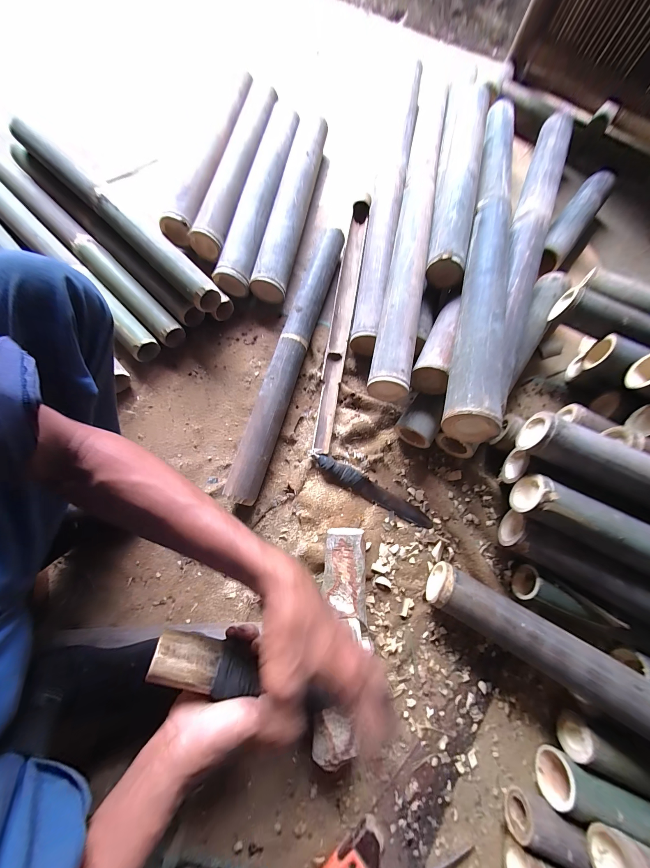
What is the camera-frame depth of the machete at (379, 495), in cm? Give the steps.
Opposite edges: (312, 458), (431, 522)
Real size across the line of sight: about 27.0 cm
Size in pixels = sqrt((431 - 312)^2 + (522 - 458)^2) = 135 px
Focal length: about 280 px
Depth = focal length * real size / size in pixels = 280 * 27.0 / 135 = 56.0 cm
